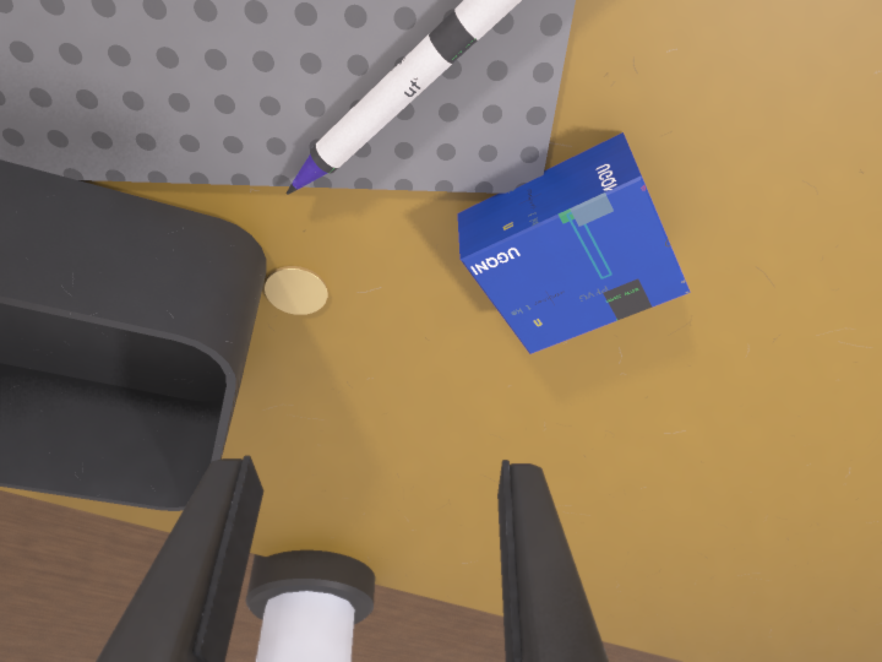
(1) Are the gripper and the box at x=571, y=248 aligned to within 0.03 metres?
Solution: No.
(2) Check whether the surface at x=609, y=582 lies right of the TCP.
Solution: Yes.
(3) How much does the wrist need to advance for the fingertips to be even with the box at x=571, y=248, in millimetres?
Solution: Estimated 103 millimetres.
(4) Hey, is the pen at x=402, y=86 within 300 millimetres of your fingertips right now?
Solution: Yes.
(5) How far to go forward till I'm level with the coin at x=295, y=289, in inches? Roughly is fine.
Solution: 5 inches ahead.
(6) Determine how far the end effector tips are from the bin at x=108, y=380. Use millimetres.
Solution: 220 millimetres.
